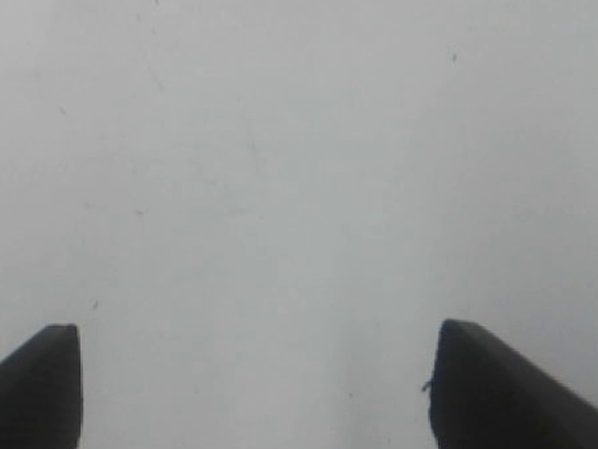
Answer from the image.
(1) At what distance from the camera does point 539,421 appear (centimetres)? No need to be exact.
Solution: It's about 9 centimetres away.
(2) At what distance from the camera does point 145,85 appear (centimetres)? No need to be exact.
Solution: It's about 39 centimetres away.
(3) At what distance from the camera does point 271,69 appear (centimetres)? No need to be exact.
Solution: It's about 39 centimetres away.
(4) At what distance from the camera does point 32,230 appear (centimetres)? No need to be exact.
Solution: It's about 35 centimetres away.
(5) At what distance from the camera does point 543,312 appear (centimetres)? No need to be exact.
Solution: It's about 34 centimetres away.
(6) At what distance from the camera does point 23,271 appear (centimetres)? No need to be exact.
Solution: It's about 34 centimetres away.
